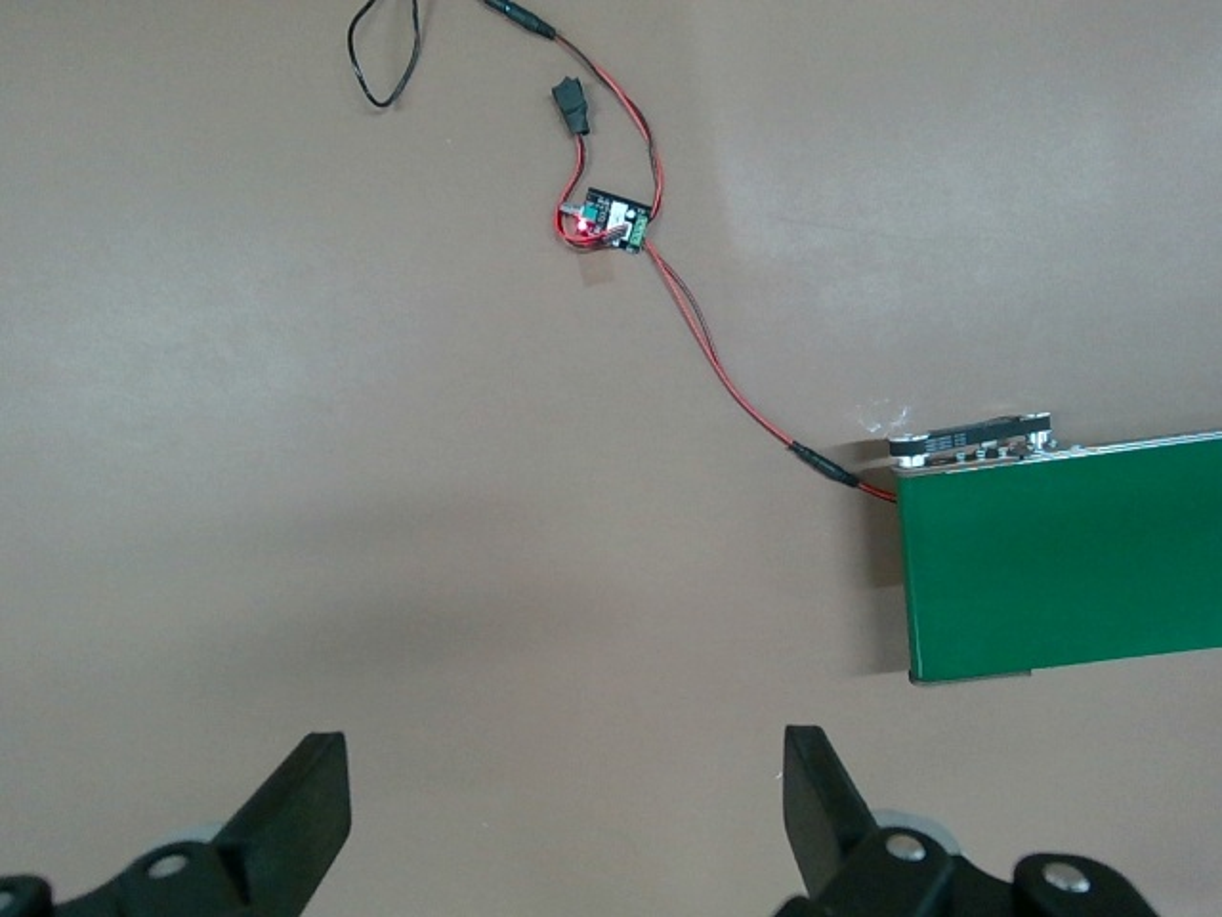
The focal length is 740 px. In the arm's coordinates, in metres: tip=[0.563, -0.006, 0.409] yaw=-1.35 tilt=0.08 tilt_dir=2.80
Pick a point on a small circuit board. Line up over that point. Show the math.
Small circuit board: at (611, 218)
Going straight down, the gripper lands at: (626, 463)
Error right in the image ~ -0.006 m
Error up in the image ~ 0.182 m
Image right, in the arm's axes = (cos(yaw), sin(yaw)) = (cos(-1.35), sin(-1.35)) = (0.219, -0.976)
Image up, in the arm's axes = (-sin(yaw), cos(yaw)) = (0.976, 0.219)
Move = error right * image right + error up * image up = -0.006 * (0.219, -0.976) + 0.182 * (0.976, 0.219) = (0.176, 0.046) m
Target = tip + move = (0.563, -0.006) + (0.176, 0.046) = (0.739, 0.040) m
Distance to move = sqrt(0.176**2 + 0.046**2) = 0.182 m
Lined up to begin with (within 0.02 m)? 0.182 >= 0.02, so no
